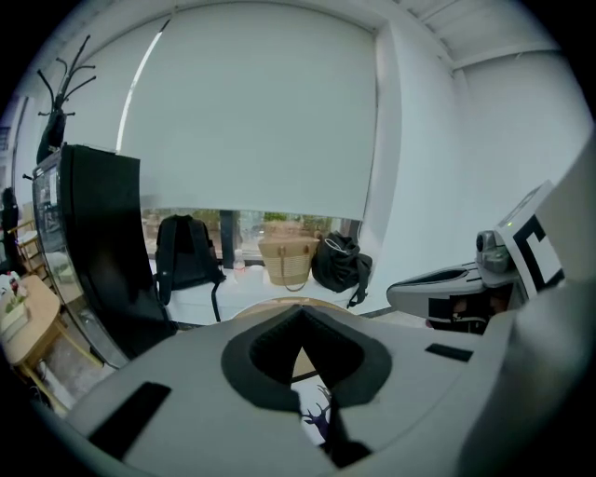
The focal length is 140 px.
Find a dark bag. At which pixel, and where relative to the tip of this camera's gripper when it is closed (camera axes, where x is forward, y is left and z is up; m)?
(340, 263), offset (0.592, -0.211, -0.082)

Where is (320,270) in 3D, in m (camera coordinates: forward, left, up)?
(0.709, -0.117, -0.174)

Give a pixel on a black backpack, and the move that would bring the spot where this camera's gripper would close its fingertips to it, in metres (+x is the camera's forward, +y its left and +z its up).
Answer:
[186, 257], offset (0.491, 0.576, -0.051)

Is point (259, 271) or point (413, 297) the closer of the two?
point (413, 297)

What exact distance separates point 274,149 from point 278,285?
29.01 inches

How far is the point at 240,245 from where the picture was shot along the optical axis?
3.130ft

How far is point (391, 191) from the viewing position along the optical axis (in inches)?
27.51

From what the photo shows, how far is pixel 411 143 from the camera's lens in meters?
0.60

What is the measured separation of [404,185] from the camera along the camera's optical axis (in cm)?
67.3

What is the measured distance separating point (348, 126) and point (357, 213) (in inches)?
21.99

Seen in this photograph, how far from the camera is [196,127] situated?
1.677ft

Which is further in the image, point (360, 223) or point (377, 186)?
point (360, 223)

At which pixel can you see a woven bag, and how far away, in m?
(287, 261), 0.723 m

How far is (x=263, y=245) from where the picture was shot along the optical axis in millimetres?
698

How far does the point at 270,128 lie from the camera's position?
0.61m

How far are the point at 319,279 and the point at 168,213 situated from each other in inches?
37.61

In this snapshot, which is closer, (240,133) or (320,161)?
(240,133)

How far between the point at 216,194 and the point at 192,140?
12.72 inches

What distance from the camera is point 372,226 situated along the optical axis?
841mm

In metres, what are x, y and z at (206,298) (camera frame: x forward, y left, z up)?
(0.620, 0.478, -0.320)
